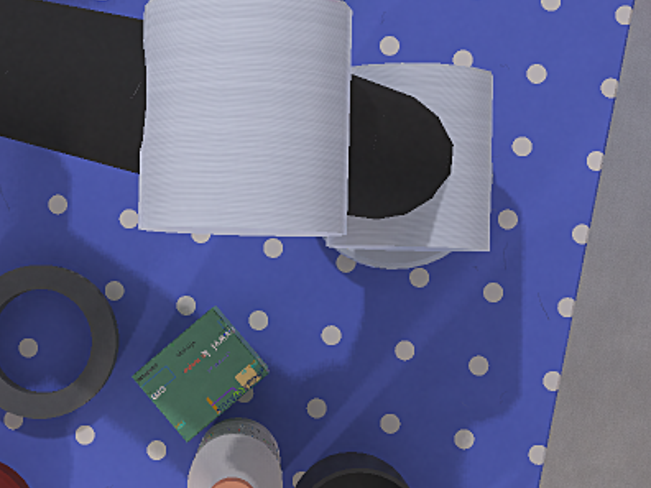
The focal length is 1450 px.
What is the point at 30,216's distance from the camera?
105.3 cm

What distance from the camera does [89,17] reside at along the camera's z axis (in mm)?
749

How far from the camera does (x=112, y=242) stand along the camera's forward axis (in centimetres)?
105.5

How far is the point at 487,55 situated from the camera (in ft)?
3.511

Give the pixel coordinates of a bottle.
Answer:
(235, 475)

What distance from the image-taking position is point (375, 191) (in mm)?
808

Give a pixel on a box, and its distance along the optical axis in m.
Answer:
[201, 373], 0.971 m

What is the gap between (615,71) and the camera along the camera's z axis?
1074 millimetres

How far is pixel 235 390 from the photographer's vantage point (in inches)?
38.26
